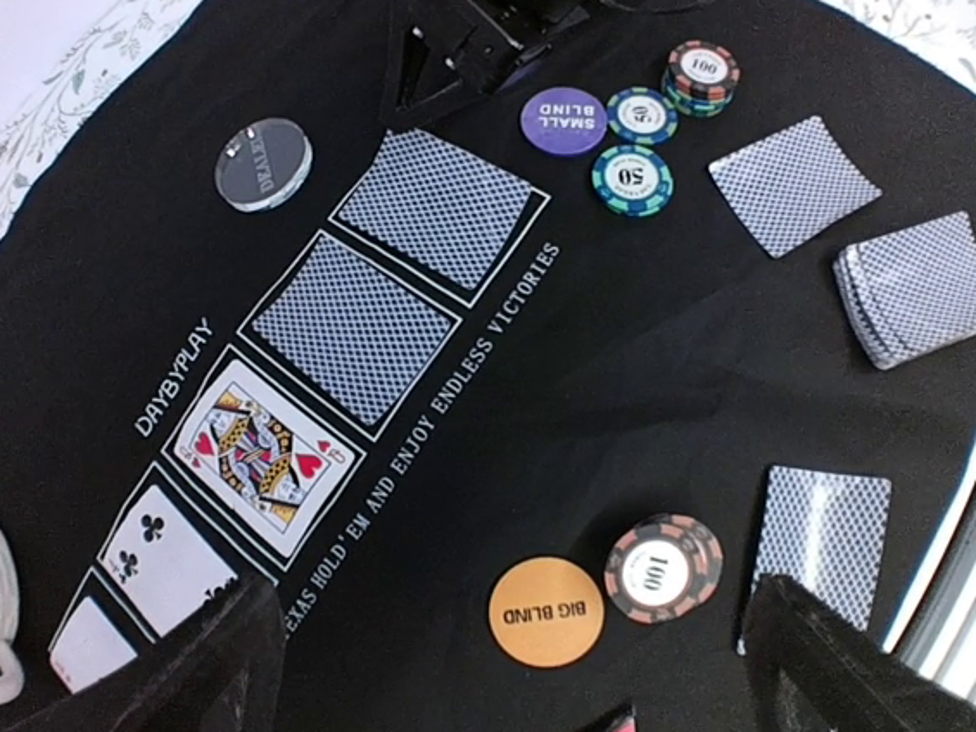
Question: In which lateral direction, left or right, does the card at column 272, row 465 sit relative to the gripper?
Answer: left

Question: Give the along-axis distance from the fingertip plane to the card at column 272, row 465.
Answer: 0.137 m

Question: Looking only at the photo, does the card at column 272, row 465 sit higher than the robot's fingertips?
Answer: yes

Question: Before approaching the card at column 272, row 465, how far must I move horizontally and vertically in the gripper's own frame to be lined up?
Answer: left 0.113 m, then down 0.086 m

